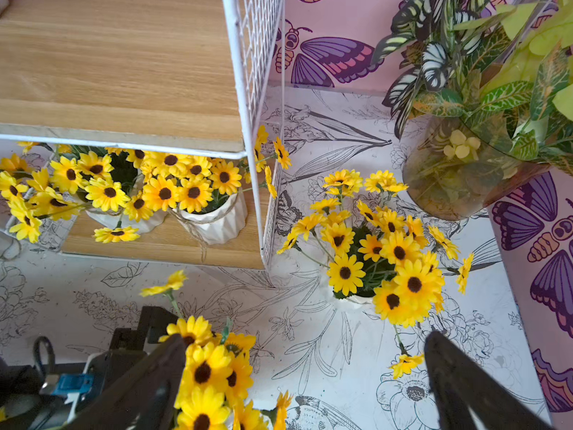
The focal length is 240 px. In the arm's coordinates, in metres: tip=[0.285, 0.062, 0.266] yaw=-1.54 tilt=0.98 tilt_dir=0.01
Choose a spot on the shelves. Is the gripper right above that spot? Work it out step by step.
Shelves: pixel (113, 88)
Spot straight below the gripper: (298, 354)
Gap right in the picture ≈ -0.124 m
Gap up in the picture ≈ 0.132 m
Picture right, in the arm's axes = (cos(yaw), sin(yaw)) = (cos(-1.54), sin(-1.54)) = (0.031, -1.000)
Picture up, in the arm's axes = (-sin(yaw), cos(yaw)) = (1.000, 0.031)
Move = gap right · picture right + gap up · picture up = -0.124 · (0.031, -1.000) + 0.132 · (1.000, 0.031) = (0.128, 0.128) m
New position = tip + move = (0.285, 0.062) + (0.128, 0.128) = (0.413, 0.190) m
Length of the move = √(0.128² + 0.128²) = 0.181 m
Lined up (within 0.02 m)? 0.181 ≥ 0.02, so no
